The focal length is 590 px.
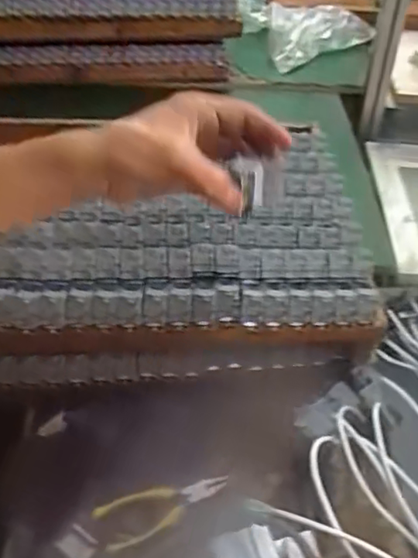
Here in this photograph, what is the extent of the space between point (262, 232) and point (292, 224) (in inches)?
1.64

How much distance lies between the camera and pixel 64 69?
3.699ft

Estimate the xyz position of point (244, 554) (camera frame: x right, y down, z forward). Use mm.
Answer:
(29, 222, 465)

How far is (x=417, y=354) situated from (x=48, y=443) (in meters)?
0.424

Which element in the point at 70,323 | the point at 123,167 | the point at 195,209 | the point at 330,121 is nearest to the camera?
the point at 123,167

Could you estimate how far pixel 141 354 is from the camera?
0.614 m

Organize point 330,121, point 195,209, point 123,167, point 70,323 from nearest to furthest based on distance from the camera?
1. point 123,167
2. point 70,323
3. point 195,209
4. point 330,121

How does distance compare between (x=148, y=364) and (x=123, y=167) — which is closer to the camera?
(x=123, y=167)

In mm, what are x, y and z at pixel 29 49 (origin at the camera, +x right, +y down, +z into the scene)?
(-312, -401, 1096)

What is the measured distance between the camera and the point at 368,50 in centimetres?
128.2

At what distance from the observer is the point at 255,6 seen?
54.05 inches

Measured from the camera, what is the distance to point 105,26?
3.506 ft

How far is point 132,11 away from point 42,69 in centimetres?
20.2

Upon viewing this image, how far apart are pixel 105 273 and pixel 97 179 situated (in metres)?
0.177

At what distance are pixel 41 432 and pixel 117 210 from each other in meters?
0.251

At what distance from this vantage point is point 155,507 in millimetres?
570

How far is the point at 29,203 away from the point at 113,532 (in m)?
0.307

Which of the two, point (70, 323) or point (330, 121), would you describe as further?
point (330, 121)

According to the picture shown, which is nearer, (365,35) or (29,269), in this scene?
(29,269)

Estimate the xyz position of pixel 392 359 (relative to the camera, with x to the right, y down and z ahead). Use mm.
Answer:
(223, 98, 703)

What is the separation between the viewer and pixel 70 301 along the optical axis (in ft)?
1.868

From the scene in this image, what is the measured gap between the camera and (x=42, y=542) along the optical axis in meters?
0.537

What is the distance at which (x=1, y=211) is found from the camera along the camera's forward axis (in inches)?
19.43
